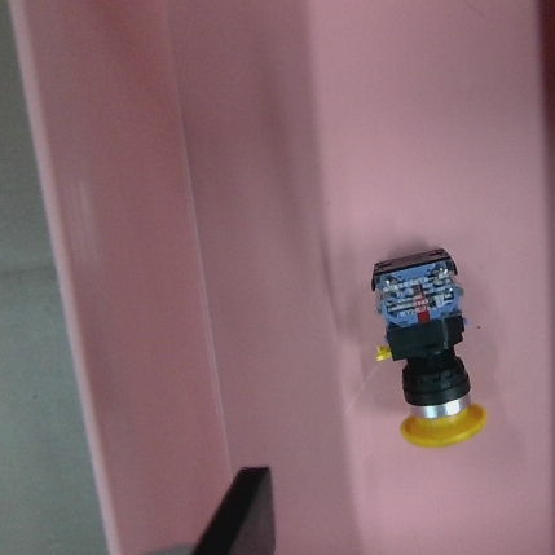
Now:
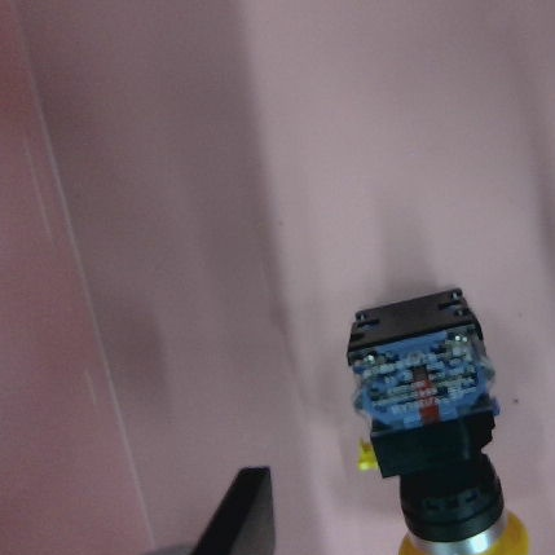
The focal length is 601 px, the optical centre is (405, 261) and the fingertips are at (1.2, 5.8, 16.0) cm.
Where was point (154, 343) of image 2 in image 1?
[239, 283]
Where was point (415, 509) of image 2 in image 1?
[413, 385]
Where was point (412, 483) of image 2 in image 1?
[411, 366]
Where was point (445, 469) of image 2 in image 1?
[432, 356]
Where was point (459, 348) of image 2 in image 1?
[442, 274]
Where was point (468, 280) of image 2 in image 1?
[448, 244]
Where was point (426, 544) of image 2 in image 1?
[419, 409]
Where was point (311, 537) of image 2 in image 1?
[338, 427]
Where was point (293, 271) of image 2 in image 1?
[335, 234]
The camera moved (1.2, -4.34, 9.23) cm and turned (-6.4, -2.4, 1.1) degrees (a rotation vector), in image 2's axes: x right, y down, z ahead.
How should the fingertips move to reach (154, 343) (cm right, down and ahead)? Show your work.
Same point in image 1: (239, 283)
Lens distortion: small
Without the rotation = (239, 283) rotated by (6.4, 2.4, -1.1) degrees = (265, 219)
Disparity in y = 219 - 343 = -124 px
Pixels from centre = 219 - 261 = -42 px
Depth = (focal length * move down - pixels from centre * move ahead) / disparity = (601 * (-4.34) - (-42) * 9.23) / (-124) = (-2608.34 - (-387.66)) / (-124) = -2220.68 / (-124) = 17.9 cm
Right of the camera = (x - centre x) * depth / focal length = (154 - 405) * 17.9 / 601 = -7.5 cm
Down from the camera = (y - centre y) * depth / focal length = (343 - 261) * 17.9 / 601 = 2.4 cm
Offset = (right, down, depth) - fingertips = (-7.5, 2.4, 17.9) - (1.2, 5.8, 16.0) = (-8.7, -3.4, 1.9) cm
Between the fingers? no
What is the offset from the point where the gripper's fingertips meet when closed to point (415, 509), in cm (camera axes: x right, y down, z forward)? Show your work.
Same point in image 1: (413, 385)
Lens distortion: small
Without the rotation = (413, 385) rotated by (6.4, 2.4, -1.1) degrees = (440, 316)
Disparity in y = 316 - 509 = -193 px
Pixels from centre = 316 - 261 = 55 px
Depth = (focal length * move down - pixels from centre * move ahead) / disparity = (601 * (-4.34) - 55 * 9.23) / (-193) = (-2608.34 - 507.65) / (-193) = -3115.99 / (-193) = 16.1 cm
Right of the camera = (x - centre x) * depth / focal length = (415 - 405) * 16.1 / 601 = 0.3 cm
Down from the camera = (y - centre y) * depth / focal length = (509 - 261) * 16.1 / 601 = 6.6 cm
Offset = (right, down, depth) - fingertips = (0.3, 6.6, 16.1) - (1.2, 5.8, 16.0) = (-0.9, 0.8, 0.1) cm
Between the fingers? yes
